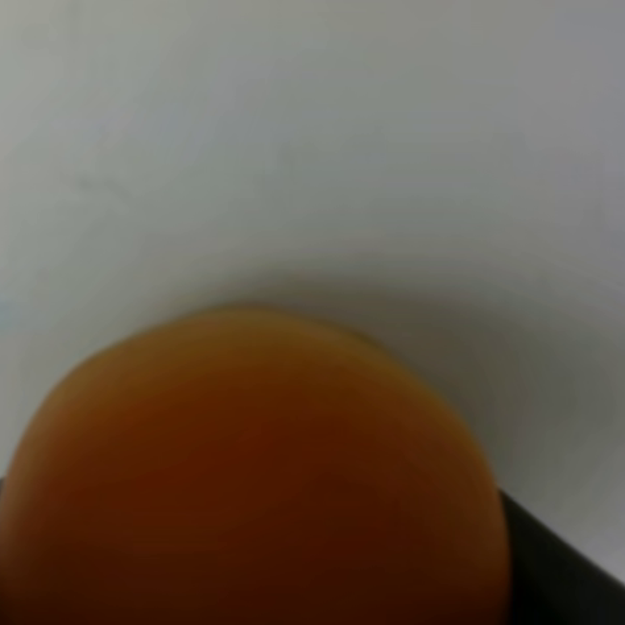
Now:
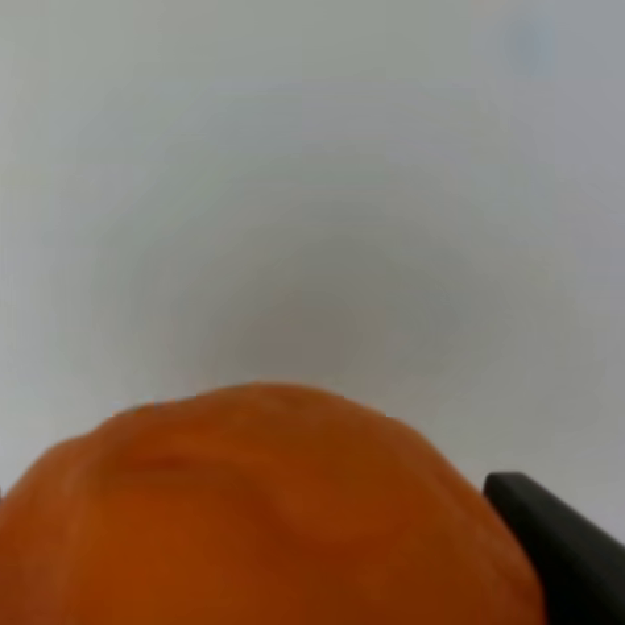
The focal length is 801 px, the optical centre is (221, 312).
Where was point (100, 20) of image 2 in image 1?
out of view
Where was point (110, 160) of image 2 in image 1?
out of view
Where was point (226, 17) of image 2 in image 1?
out of view
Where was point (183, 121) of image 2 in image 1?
out of view
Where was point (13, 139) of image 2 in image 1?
out of view
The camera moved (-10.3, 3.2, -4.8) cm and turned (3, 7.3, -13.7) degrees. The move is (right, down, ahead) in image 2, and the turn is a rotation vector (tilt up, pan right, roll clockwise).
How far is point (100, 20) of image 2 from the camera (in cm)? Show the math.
In image 1: out of view, so can't triangulate
Depth ≈ 16.3 cm
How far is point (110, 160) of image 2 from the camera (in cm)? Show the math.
In image 1: out of view, so can't triangulate
Depth ≈ 17.2 cm
